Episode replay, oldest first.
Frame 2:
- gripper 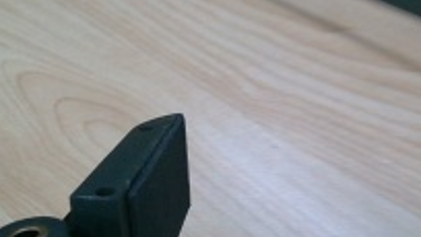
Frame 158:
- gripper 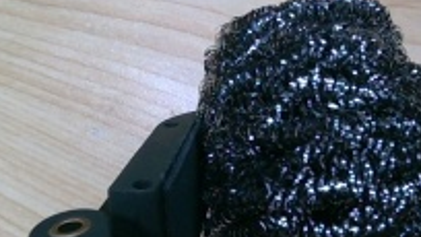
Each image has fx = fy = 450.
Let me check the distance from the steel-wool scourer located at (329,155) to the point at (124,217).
3.4 cm
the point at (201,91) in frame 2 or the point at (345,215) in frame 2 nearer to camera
the point at (345,215) in frame 2
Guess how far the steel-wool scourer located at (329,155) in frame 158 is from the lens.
7.1 cm
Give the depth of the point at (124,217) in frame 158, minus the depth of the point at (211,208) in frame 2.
-9.4 cm
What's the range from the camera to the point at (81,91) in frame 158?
14.7 cm
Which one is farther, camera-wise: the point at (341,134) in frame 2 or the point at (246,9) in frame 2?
the point at (246,9) in frame 2
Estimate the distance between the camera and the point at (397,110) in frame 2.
18.9 cm
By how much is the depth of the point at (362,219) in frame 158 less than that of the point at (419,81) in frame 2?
13.0 cm
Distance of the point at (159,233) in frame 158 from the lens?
7.3 cm
